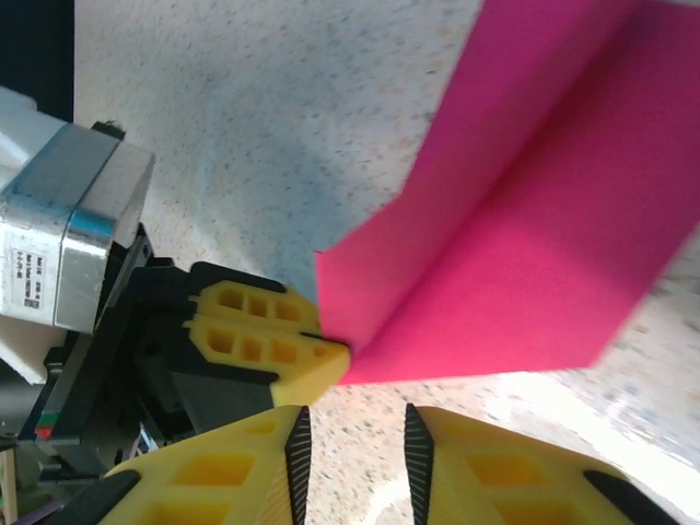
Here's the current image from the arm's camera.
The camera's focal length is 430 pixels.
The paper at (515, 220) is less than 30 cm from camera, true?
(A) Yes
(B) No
(A)
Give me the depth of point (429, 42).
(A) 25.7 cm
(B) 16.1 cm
(B)
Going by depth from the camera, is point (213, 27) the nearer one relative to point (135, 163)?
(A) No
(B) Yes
(A)
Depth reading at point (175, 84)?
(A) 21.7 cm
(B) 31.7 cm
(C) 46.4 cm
(B)
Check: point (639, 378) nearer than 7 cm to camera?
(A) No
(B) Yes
(A)
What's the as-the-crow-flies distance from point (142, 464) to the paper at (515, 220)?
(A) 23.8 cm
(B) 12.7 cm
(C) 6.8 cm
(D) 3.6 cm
(B)
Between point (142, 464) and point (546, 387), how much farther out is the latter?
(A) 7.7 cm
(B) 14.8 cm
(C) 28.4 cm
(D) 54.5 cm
(A)
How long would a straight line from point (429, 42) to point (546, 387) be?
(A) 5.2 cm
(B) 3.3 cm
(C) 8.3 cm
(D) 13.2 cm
(D)
